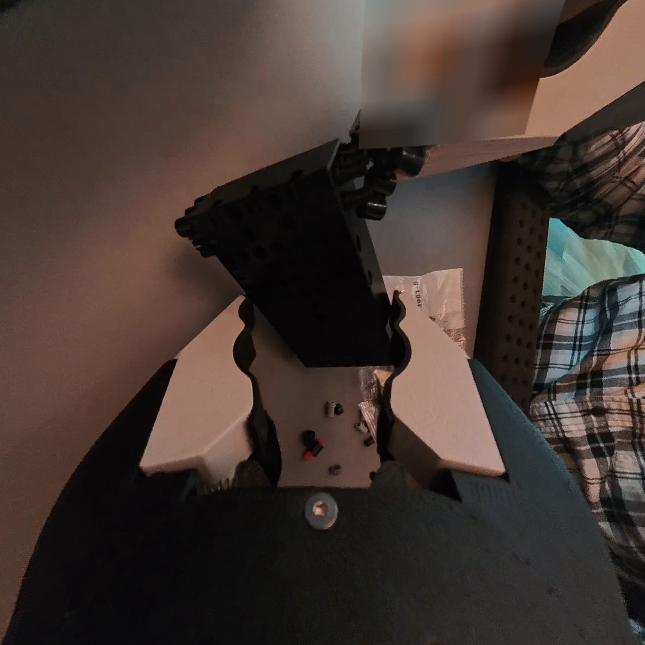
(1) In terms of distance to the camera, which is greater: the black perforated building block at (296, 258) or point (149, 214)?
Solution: Point (149, 214).
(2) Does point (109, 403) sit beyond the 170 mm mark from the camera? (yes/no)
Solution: No.
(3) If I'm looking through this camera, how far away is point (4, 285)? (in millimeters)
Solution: About 106 mm.
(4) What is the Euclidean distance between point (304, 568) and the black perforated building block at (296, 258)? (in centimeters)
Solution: About 9.0 cm.
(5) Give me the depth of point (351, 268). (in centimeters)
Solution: About 10.5 cm.
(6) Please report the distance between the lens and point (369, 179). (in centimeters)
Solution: About 8.9 cm.
